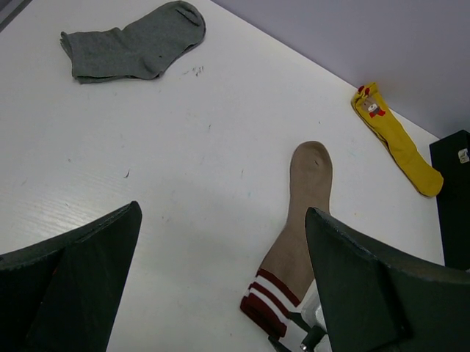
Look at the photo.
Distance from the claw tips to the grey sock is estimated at 39 cm.
